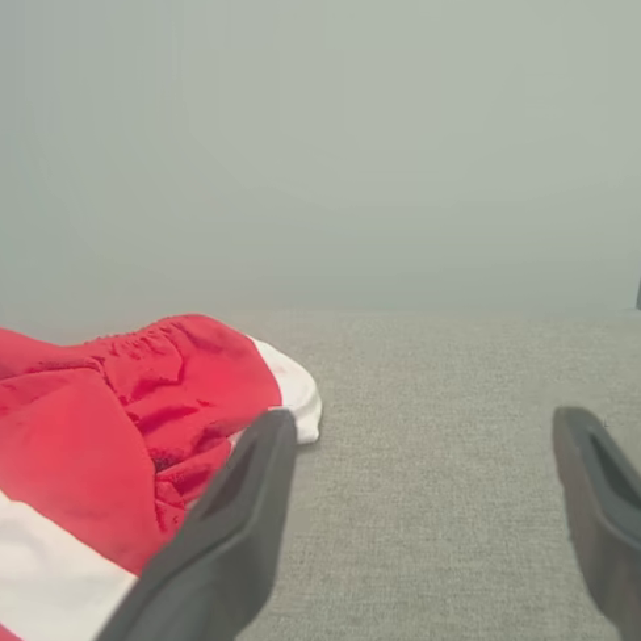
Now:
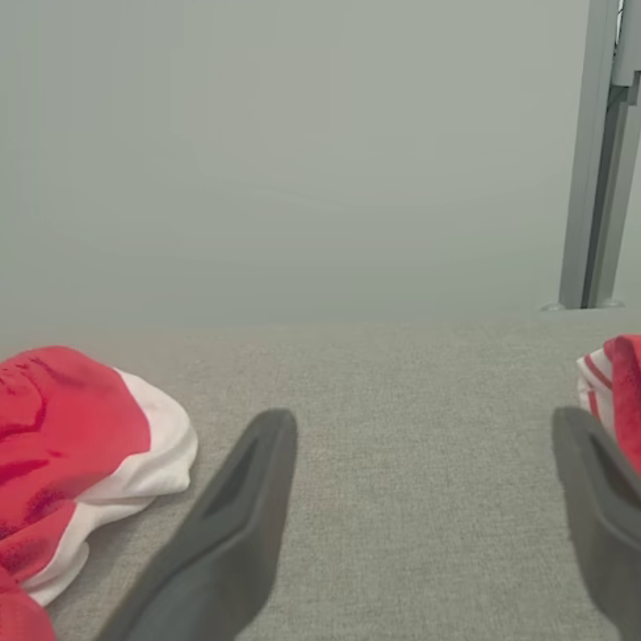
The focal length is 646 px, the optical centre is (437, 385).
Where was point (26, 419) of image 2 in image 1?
[172, 375]
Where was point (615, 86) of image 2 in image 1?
out of view
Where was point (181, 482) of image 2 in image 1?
[312, 434]
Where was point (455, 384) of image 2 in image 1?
[548, 369]
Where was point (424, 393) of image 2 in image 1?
[521, 375]
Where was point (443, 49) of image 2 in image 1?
[540, 57]
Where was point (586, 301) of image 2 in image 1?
out of view
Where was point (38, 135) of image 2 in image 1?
[160, 127]
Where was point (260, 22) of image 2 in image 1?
[370, 28]
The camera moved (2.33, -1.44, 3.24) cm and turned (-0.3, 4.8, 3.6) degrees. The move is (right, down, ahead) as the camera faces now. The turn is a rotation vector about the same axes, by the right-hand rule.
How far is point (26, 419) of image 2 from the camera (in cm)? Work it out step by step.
Same point in image 1: (172, 375)
Lens distortion: small
With the camera's turn undone = (172, 375) rotated by (0.3, -4.8, -3.6) degrees = (106, 390)
Disparity in x = 106 - 26 = 80 px
Pixels from centre = 106 - 437 = -331 px
Depth = (focal length * move right - pixels from centre * move ahead) / disparity = (646 * 2.33 - (-331) * 3.24) / 80 = (1505.18 - (-1072.44)) / 80 = 2577.62 / 80 = 32.2 cm
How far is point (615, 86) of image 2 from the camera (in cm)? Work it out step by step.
Same point in image 1: out of view, so can't triangulate
Depth by eye: about 68.2 cm
